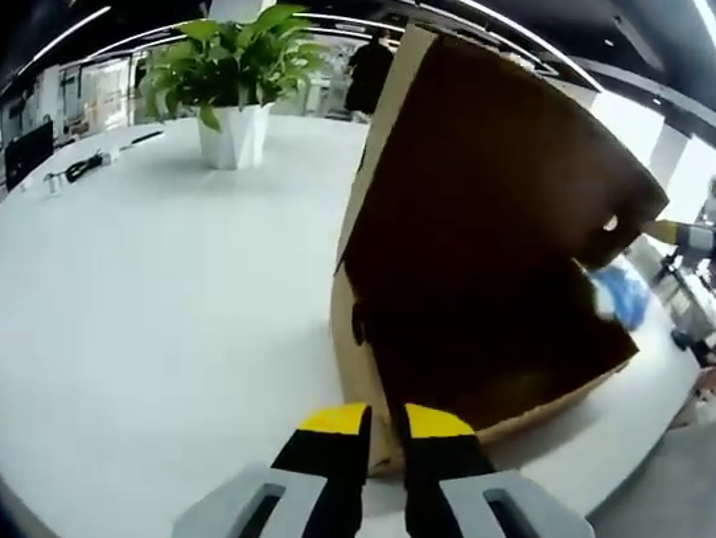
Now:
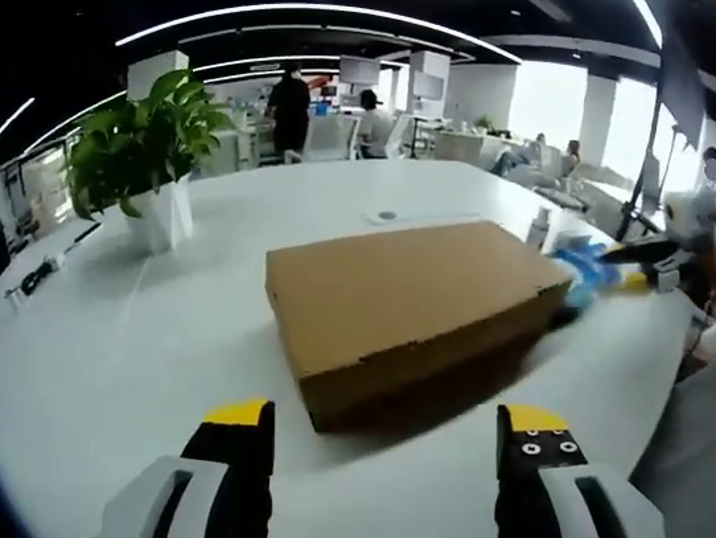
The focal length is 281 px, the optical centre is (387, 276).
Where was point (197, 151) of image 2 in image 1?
[286, 84]
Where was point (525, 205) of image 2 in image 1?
hidden
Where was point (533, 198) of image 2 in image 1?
hidden
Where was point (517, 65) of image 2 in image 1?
[597, 92]
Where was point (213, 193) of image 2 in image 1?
[284, 130]
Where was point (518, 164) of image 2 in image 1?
hidden
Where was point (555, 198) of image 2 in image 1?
hidden
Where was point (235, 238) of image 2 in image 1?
[304, 174]
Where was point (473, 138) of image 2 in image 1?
hidden
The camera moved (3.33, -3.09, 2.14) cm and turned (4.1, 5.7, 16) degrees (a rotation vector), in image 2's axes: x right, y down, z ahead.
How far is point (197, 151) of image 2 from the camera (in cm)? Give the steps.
In image 1: (286, 84)
Lens distortion: too large to triangulate
Estimated depth ≈ 39.0 cm
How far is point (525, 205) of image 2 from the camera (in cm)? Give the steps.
In image 1: hidden, so can't triangulate
Estimated depth ≈ 78.7 cm
